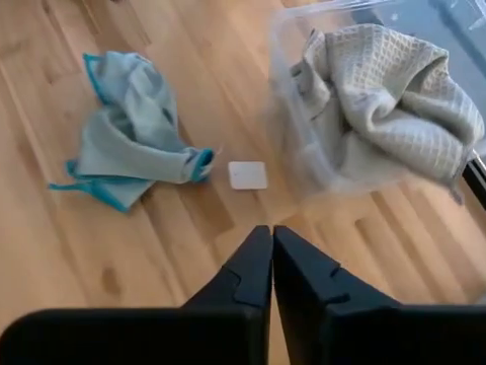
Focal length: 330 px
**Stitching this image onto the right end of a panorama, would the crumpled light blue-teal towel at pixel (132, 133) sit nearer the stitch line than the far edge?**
yes

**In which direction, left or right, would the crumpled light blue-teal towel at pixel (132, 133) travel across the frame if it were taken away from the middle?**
left

